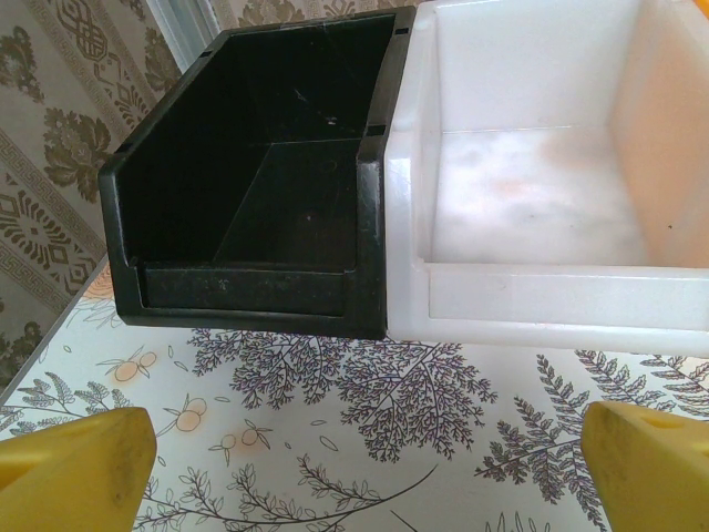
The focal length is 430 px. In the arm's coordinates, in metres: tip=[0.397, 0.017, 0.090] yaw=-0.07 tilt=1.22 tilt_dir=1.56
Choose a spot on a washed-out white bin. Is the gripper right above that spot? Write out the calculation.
Washed-out white bin: at (532, 166)
Going straight down, the gripper lands at: (401, 515)
Error right in the image ≈ 0.090 m
Error up in the image ≈ 0.175 m
Image right, in the arm's axes = (cos(yaw), sin(yaw)) = (cos(-0.07), sin(-0.07)) = (0.998, -0.070)
Image up, in the arm's axes = (-sin(yaw), cos(yaw)) = (0.070, 0.998)
Move = error right × image right + error up × image up = 0.090 × (0.998, -0.070) + 0.175 × (0.070, 0.998) = (0.102, 0.168) m
New position = tip + move = (0.397, 0.017) + (0.102, 0.168) = (0.499, 0.185) m
Distance to move = √(0.102² + 0.168²) = 0.197 m
Lined up (within 0.02 m)? 0.197 ≥ 0.02, so no
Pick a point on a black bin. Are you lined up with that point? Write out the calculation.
Black bin: at (277, 166)
Going straight down, the gripper lands at: (401, 515)
Error right in the image ≈ -0.067 m
Error up in the image ≈ 0.212 m
Image right, in the arm's axes = (cos(yaw), sin(yaw)) = (cos(-0.07), sin(-0.07)) = (0.998, -0.070)
Image up, in the arm's axes = (-sin(yaw), cos(yaw)) = (0.070, 0.998)
Move = error right × image right + error up × image up = -0.067 × (0.998, -0.070) + 0.212 × (0.070, 0.998) = (-0.052, 0.216) m
New position = tip + move = (0.397, 0.017) + (-0.052, 0.216) = (0.345, 0.233) m
Distance to move = √((-0.052)² + 0.216²) = 0.222 m
Lined up (within 0.02 m)? 0.222 ≥ 0.02, so no
